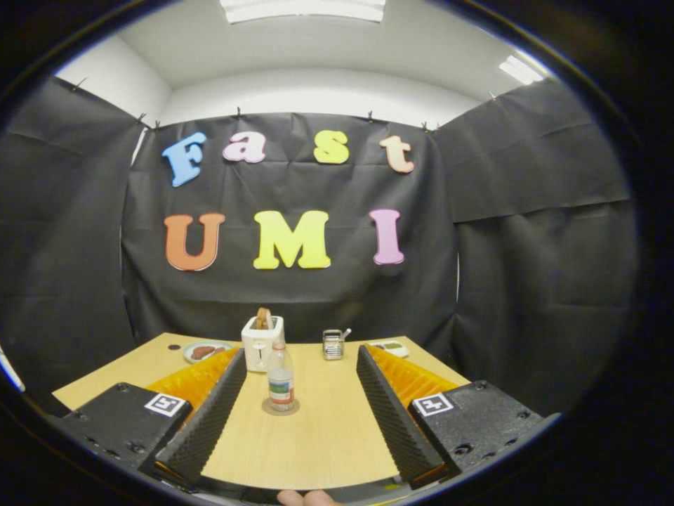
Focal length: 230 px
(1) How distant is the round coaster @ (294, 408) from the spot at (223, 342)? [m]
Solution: 0.480 metres
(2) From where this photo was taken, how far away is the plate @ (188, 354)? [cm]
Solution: 60.4 centimetres
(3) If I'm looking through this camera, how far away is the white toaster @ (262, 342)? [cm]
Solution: 59.2 centimetres
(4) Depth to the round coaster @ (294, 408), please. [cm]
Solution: 42.6 centimetres
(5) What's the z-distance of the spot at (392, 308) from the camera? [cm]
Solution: 105.0 centimetres
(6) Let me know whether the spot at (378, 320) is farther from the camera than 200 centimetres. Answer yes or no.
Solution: No
